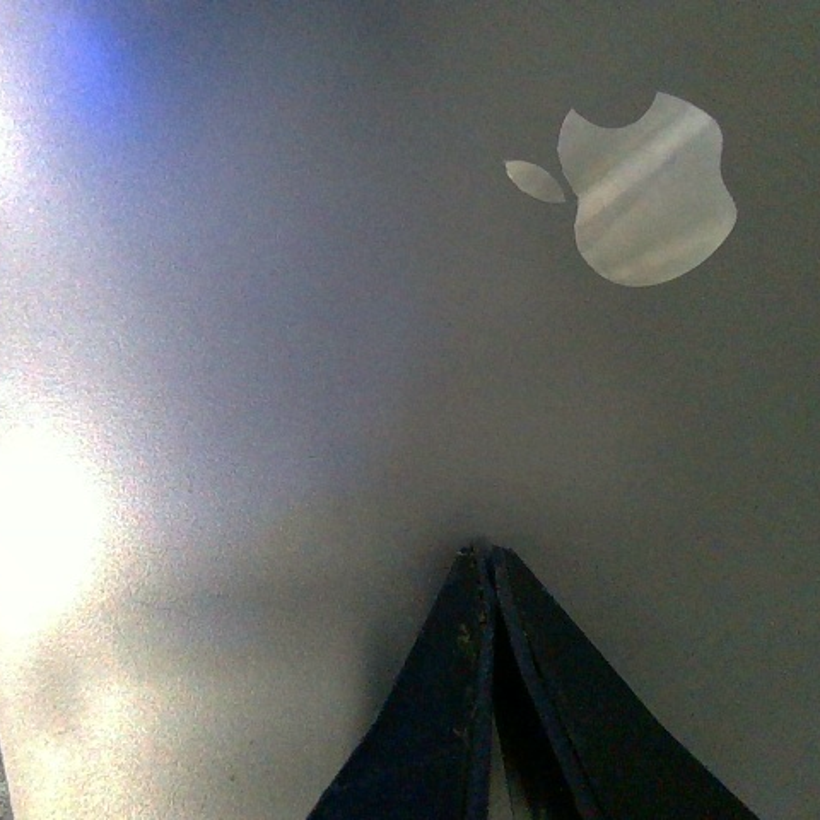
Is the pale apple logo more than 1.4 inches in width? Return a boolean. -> False
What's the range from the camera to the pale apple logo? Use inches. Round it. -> 4
